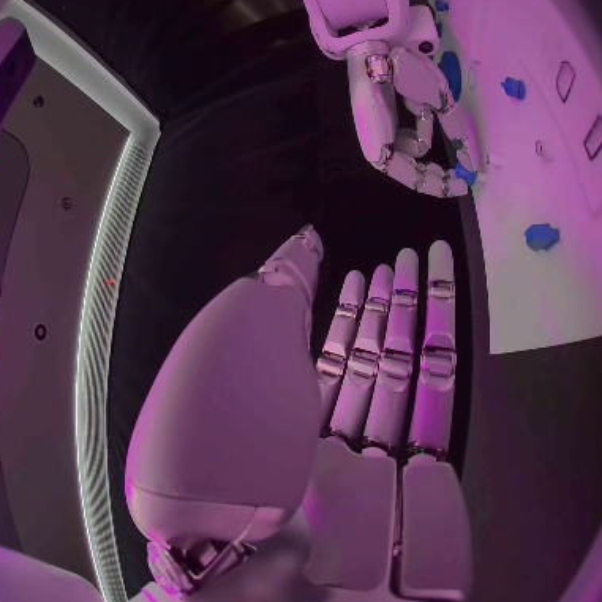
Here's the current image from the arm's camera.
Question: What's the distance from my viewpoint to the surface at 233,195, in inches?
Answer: 33 in.

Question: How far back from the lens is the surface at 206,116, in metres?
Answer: 1.06 m.

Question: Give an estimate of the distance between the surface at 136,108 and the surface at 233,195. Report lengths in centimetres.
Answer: 141 cm.

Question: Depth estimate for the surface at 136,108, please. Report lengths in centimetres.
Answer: 114 cm.

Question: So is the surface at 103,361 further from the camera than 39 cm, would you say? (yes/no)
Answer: Yes.

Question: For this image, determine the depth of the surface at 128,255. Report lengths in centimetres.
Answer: 109 cm.

